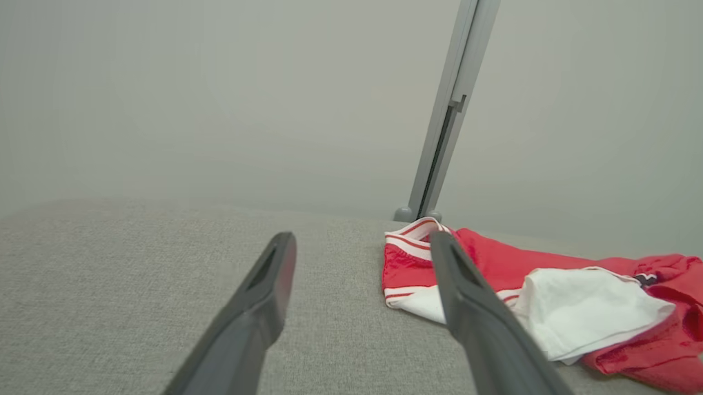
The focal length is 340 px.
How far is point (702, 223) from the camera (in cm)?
87.2
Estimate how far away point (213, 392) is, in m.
0.056
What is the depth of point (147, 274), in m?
0.270
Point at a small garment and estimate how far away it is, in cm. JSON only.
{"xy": [583, 309], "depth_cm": 27.0}
